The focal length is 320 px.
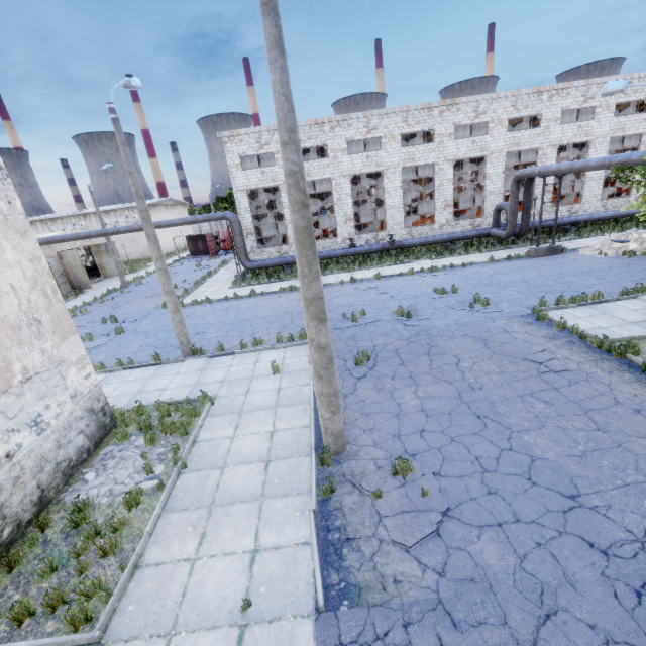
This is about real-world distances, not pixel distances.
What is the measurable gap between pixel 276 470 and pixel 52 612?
3892 millimetres

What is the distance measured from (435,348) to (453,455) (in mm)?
4947

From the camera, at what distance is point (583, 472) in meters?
5.93

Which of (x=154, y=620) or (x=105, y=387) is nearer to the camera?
(x=154, y=620)

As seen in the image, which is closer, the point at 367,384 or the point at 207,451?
the point at 207,451

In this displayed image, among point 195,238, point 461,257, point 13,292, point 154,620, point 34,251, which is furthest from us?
point 195,238

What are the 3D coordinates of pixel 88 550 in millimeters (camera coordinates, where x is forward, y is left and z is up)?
(5793, 4209, -4082)

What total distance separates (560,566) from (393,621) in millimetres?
2523

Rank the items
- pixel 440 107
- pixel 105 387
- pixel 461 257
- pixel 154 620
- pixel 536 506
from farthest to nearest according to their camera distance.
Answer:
pixel 440 107 > pixel 461 257 > pixel 105 387 > pixel 536 506 > pixel 154 620

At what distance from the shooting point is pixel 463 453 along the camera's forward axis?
6.72 metres

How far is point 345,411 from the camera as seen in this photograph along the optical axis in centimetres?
856

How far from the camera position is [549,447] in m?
6.57

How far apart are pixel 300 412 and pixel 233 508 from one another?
301 cm

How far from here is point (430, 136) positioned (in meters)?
40.3

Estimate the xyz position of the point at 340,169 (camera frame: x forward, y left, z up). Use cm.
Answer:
(2759, -151, 1315)

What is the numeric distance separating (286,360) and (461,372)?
5.89m

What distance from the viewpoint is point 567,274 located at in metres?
16.8

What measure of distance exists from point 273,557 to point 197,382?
7128 mm

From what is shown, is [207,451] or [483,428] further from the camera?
[207,451]

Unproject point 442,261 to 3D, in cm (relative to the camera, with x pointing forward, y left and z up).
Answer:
(2306, -854, 436)

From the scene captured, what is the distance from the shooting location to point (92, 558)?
18.5ft

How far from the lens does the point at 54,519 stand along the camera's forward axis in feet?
21.5

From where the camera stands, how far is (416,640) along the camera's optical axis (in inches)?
160
